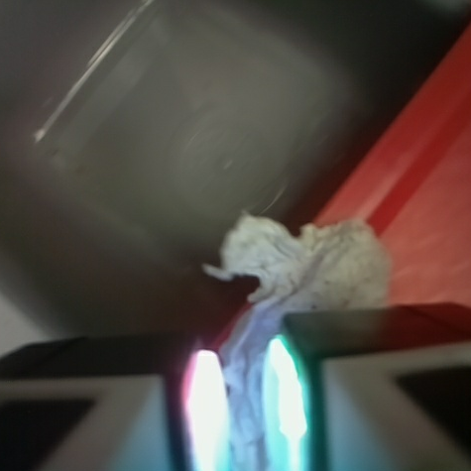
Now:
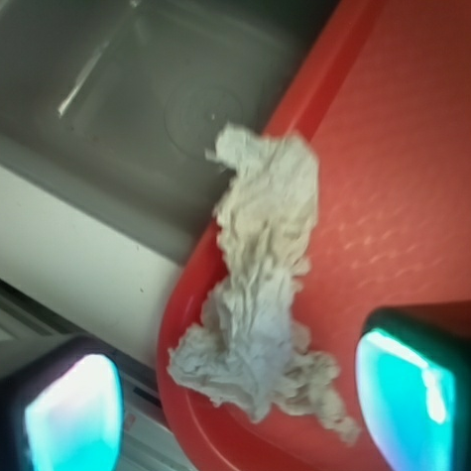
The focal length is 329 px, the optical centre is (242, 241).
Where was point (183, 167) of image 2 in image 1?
[179, 226]
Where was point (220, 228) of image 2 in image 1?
moved
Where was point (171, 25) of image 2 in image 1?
[193, 32]
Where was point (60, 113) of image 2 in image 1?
[36, 138]
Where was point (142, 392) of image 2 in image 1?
out of view
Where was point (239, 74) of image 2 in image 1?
[271, 112]
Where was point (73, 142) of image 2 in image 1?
[50, 175]
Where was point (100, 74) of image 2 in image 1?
[96, 88]
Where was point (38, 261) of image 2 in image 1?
out of view
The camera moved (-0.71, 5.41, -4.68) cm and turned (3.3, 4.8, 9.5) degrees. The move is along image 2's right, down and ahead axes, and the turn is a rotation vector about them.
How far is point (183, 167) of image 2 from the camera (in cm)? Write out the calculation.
In image 1: (179, 226)
Lens distortion: small
With the camera's turn undone = (179, 226) rotated by (-3.3, -4.8, -9.5) degrees = (150, 258)
Parallax in y = 258 - 167 = 91 px
Pixels from centre = 258 - 241 = 17 px
Depth = (focal length * move down - pixels from centre * move ahead) / parallax = (329 * 5.41 - 17 * (-4.68)) / 91 = (1779.89 - (-79.56)) / 91 = 1859.45 / 91 = 20.4 cm
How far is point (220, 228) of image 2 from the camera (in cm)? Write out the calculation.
In image 1: it moved, so can't triangulate
Depth ~ 11.7 cm
